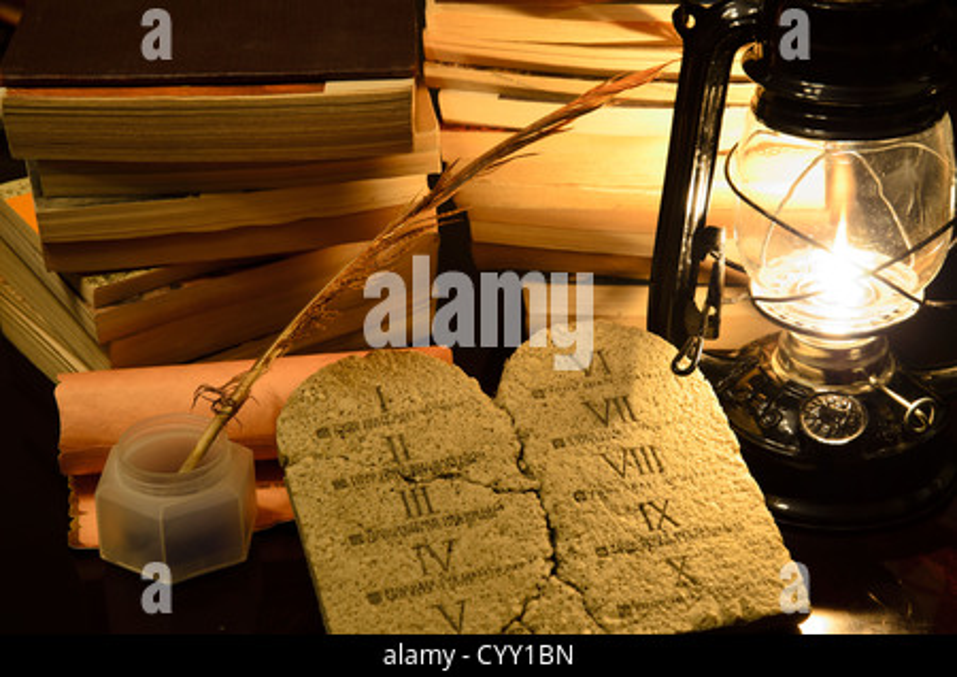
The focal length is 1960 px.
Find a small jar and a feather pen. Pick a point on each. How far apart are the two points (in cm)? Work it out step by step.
Small jar: at (175, 499), depth ≈ 67.4 cm
Feather pen: at (400, 241), depth ≈ 72.2 cm
Gap across the image ≈ 11.8 cm
Depth gap = 72.2 − 67.4 = 4.8 cm
Straight-line distance = √(gap across the image² + depth gap²) = √(11.8² + 4.8²) = 12.7 cm
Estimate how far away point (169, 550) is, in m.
0.681
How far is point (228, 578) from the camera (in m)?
0.695
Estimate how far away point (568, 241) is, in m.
0.793
